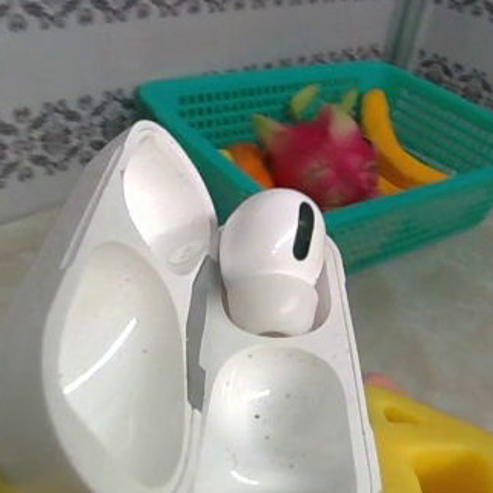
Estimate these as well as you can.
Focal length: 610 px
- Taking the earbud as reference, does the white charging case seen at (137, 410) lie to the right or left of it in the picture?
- left
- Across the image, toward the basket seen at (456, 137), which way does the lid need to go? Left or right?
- right
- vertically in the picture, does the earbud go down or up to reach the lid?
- down
